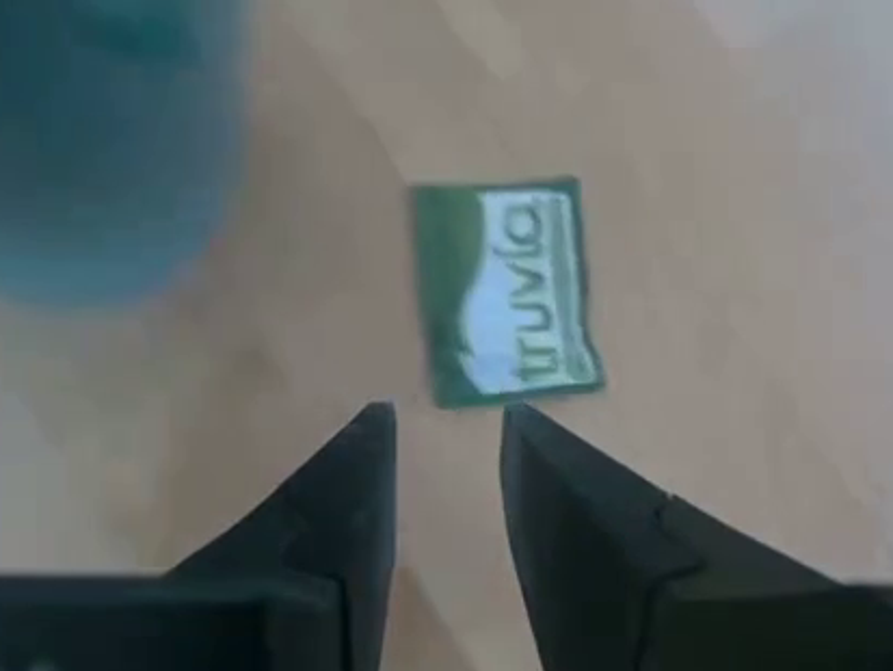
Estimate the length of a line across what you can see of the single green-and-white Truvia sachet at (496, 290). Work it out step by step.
Physical size: about 4.1 cm
Endpoints: (418, 301), (587, 279)
Apparent size = sqrt((587 - 418)^2 + (301 - 279)^2) = 170 px
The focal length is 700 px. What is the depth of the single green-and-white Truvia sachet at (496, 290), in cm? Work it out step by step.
Depth = focal length * physical size / apparent size = 700 * 4.1 / 170 = 16.9 cm
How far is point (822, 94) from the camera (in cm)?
18.6
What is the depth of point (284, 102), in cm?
16.8
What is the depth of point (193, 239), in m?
0.158
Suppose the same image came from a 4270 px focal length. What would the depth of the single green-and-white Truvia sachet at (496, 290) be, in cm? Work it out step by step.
Depth = focal length * physical size / apparent size = 4270 * 4.1 / 170 = 103.0 cm
